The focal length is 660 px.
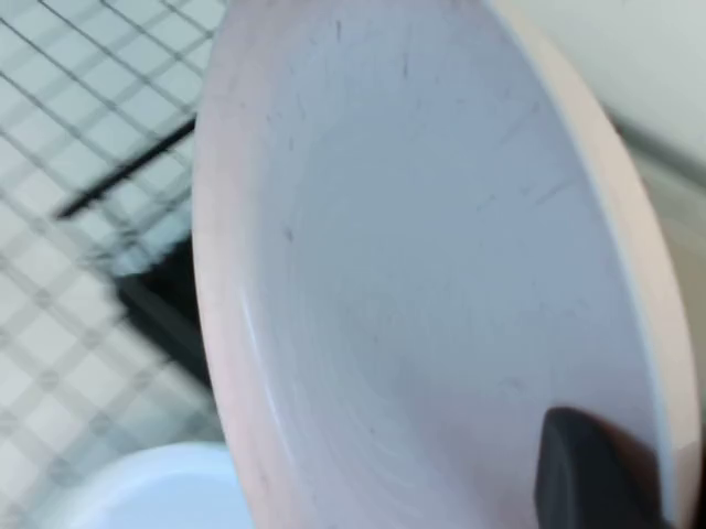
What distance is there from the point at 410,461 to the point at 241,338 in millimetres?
102

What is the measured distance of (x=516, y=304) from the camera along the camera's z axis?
14.4 cm

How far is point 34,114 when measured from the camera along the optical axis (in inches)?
23.80

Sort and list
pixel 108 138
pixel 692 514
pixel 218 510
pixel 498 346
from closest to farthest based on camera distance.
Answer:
pixel 692 514 < pixel 498 346 < pixel 218 510 < pixel 108 138

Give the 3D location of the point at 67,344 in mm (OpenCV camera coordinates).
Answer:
(-210, 55, 511)

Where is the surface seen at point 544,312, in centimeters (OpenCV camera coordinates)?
(4.0, 0.8, 13.5)

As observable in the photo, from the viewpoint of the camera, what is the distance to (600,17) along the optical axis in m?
0.505

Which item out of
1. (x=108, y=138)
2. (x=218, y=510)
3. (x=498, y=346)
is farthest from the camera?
(x=108, y=138)

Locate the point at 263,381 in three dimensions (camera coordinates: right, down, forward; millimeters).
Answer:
(-34, 46, 278)

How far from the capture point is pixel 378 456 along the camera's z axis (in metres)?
0.225

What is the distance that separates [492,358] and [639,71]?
42.6 cm

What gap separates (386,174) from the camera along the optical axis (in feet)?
0.604

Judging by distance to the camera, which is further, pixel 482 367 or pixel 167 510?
pixel 167 510

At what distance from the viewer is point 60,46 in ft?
2.130

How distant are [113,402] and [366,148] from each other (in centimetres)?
37.3

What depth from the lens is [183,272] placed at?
51.4 cm

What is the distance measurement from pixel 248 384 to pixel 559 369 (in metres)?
0.170

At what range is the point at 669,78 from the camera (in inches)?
19.45

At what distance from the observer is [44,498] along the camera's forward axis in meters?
0.458

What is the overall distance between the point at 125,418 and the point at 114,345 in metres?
0.058

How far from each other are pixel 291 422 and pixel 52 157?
42.6 cm

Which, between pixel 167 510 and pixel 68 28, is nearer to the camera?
pixel 167 510

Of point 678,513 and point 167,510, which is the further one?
point 167,510
